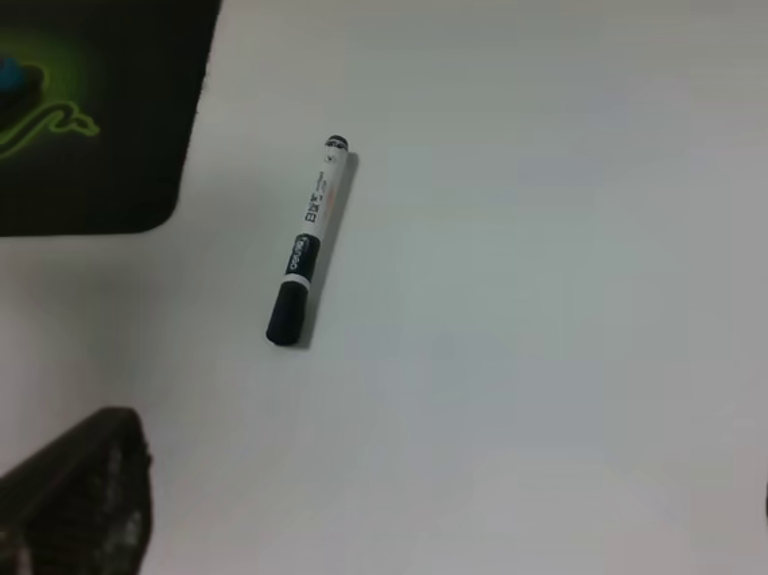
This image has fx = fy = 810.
To line the gripper up with the pen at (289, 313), it needs to move 7 cm left.
Along the gripper's pointing direction, the pen lies ahead of the fingertips by 27 cm.
